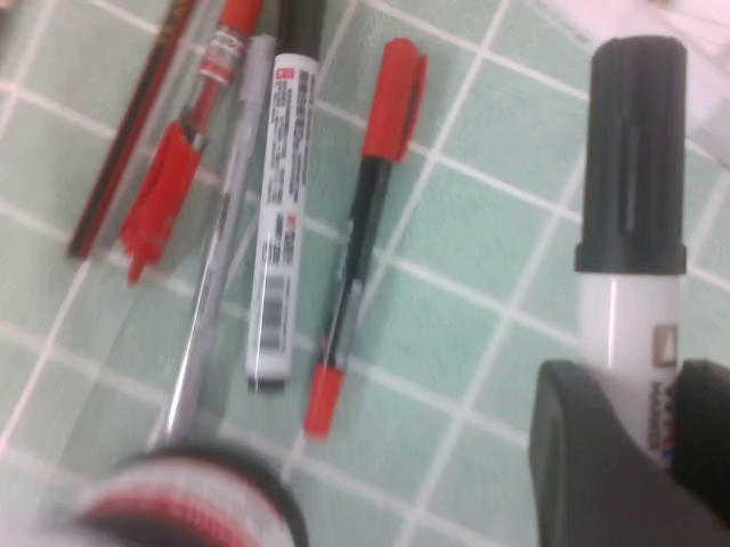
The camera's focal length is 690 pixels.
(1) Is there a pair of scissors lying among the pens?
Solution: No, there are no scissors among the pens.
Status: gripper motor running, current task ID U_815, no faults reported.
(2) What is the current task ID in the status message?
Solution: The current task ID is U_815.
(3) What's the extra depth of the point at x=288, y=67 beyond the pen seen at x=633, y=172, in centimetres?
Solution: Roughly 13.1 centimeters.
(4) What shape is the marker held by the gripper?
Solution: It is a long, thin cylinder.
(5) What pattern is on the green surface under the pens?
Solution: It has a grid of white lines that form squares.
